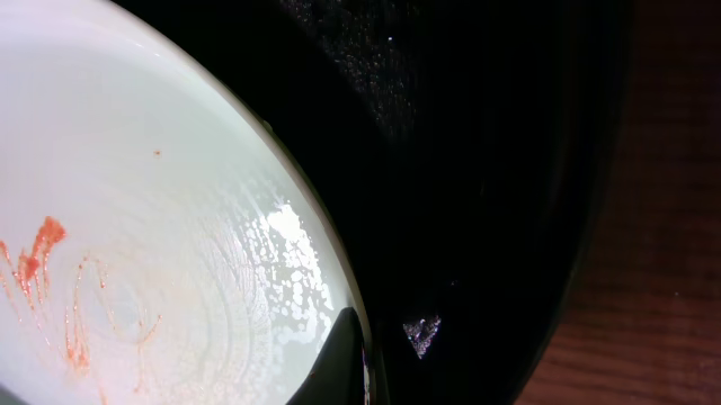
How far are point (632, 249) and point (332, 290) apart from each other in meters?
0.073

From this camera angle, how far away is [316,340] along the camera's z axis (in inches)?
4.22

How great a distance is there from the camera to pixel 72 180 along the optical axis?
0.108 m

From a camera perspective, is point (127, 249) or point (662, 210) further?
point (127, 249)

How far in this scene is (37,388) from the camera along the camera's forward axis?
140mm

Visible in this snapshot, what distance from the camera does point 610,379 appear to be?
0.096 metres

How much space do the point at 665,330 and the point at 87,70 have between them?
0.162m

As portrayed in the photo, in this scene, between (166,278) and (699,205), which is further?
(166,278)

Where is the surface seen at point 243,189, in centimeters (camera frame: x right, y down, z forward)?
(-3.0, -0.3, 9.6)

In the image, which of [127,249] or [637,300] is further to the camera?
[127,249]

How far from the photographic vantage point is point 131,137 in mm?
100

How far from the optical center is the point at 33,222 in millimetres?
116

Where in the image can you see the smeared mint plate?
(136, 259)

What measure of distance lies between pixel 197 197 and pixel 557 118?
91 mm

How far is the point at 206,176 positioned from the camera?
0.320 ft

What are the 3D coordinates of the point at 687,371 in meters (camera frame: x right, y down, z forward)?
(0.082, 0.043, 0.090)

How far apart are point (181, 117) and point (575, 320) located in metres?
0.113

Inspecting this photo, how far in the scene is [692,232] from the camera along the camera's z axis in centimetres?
7.9
